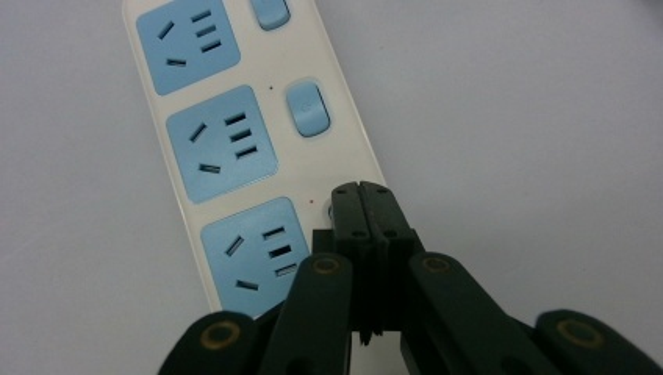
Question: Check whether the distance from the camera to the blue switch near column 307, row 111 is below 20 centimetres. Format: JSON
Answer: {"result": true}

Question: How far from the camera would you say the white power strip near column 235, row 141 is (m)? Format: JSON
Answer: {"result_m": 0.120}

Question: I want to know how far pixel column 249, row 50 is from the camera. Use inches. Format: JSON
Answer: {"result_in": 4.8}

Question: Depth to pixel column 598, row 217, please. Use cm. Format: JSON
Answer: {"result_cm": 13.0}

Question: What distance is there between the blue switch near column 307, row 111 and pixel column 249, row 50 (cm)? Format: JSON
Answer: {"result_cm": 3.2}

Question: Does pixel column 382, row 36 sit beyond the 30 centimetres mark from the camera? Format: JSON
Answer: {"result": false}

